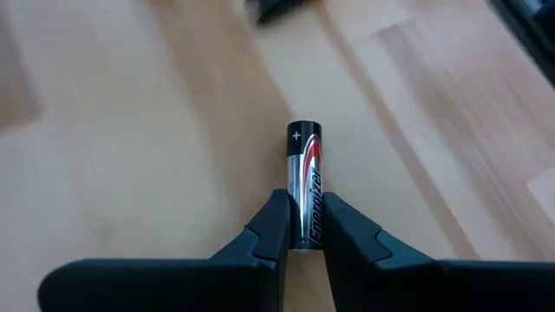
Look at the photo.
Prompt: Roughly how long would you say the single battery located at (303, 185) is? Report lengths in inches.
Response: 1.8

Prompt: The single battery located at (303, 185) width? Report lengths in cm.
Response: 1.2

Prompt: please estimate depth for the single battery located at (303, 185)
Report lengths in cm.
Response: 9.9

